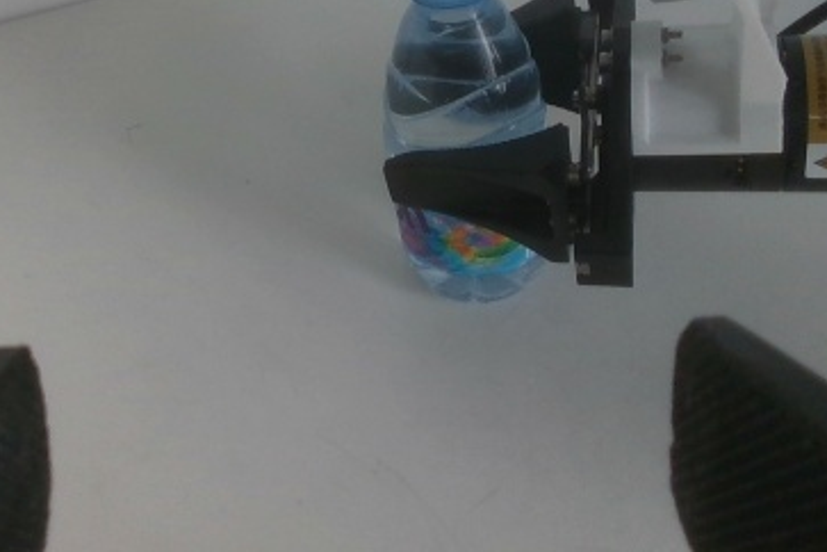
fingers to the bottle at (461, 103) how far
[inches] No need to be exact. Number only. 10
